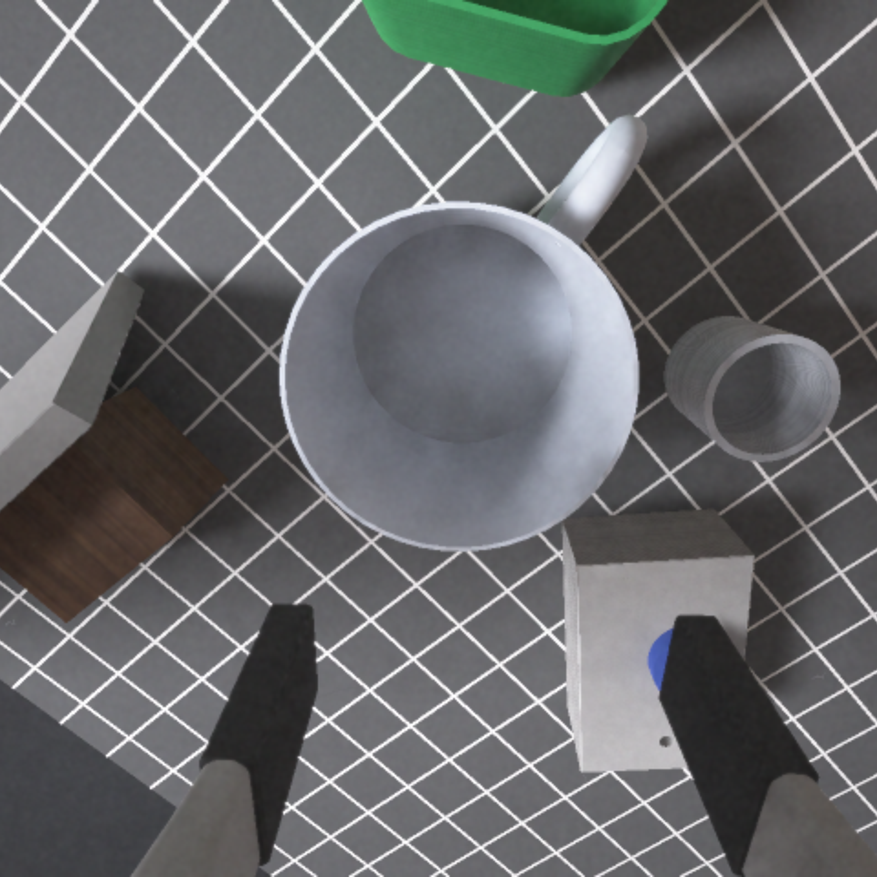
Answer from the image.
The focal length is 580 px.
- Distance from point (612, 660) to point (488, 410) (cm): 11.1 cm
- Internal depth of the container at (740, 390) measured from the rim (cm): 4.0 cm
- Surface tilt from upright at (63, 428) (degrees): 65 deg
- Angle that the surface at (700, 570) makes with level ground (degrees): 0 deg
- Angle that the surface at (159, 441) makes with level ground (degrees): 90 deg
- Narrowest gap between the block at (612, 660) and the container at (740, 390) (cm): 3.9 cm
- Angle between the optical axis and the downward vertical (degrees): 20 deg
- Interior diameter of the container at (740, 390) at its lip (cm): 3.8 cm
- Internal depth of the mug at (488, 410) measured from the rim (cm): 7.9 cm
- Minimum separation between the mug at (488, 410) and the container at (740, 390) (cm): 3.5 cm
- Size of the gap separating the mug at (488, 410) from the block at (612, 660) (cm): 4.4 cm
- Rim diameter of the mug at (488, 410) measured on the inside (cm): 9.1 cm
